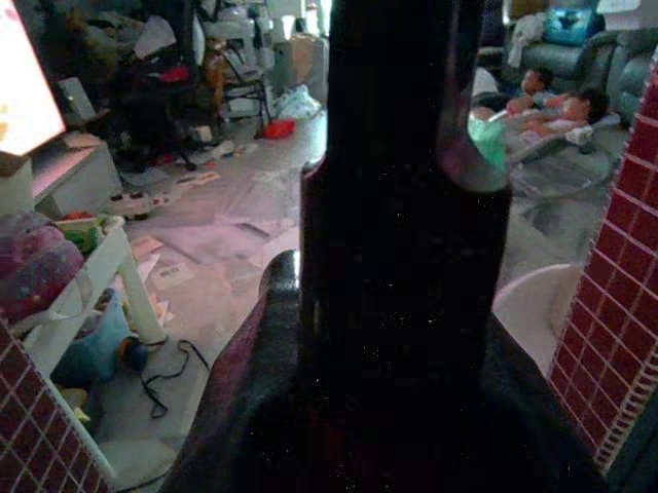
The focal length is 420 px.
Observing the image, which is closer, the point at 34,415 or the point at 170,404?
the point at 34,415

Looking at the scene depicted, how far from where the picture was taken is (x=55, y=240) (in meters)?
0.823

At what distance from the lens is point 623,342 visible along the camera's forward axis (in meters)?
0.602

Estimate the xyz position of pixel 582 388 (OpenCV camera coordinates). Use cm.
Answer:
(42.6, 23.6, 70.3)

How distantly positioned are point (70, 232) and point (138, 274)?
0.638 ft

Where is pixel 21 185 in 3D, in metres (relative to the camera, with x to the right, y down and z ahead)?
(-0.689, -0.142, 0.949)

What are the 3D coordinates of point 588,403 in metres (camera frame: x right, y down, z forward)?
(0.430, 0.256, 0.693)

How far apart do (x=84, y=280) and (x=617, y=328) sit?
0.963m

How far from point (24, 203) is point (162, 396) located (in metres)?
0.568

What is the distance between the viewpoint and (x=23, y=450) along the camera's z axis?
0.610 metres

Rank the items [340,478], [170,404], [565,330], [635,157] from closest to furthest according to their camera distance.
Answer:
[340,478], [635,157], [565,330], [170,404]

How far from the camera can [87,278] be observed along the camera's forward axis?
882mm

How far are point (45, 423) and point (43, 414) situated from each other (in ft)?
0.048

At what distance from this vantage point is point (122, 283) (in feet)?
3.682

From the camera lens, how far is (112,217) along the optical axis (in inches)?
41.64

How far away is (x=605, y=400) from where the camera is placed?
2.149ft

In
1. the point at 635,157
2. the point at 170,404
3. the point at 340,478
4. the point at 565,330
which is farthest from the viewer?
the point at 170,404

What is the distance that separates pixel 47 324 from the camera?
75.5 centimetres

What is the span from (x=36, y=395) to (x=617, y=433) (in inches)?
35.26

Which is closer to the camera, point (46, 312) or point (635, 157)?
point (635, 157)

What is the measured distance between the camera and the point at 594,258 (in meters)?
0.642

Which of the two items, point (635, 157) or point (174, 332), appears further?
point (174, 332)

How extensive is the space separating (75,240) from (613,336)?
109.5 centimetres
